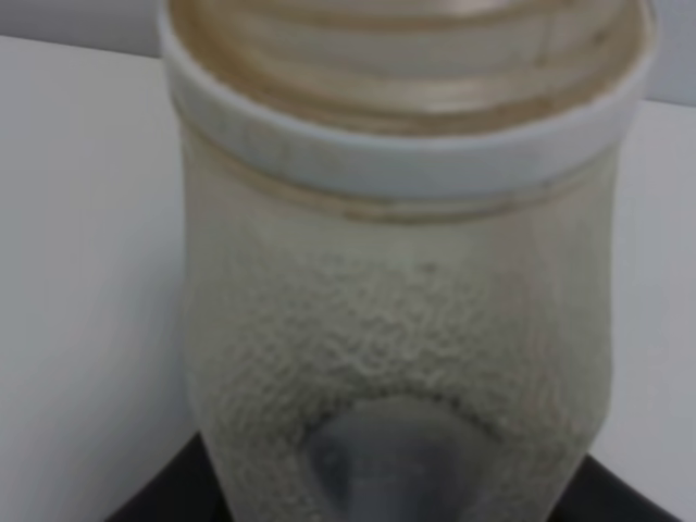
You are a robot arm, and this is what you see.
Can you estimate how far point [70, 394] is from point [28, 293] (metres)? 0.04
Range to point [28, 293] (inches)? 8
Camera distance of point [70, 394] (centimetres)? 18
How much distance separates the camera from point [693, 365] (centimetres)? 18
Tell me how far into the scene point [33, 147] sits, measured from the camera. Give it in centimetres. 26
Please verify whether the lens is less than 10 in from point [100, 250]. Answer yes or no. yes
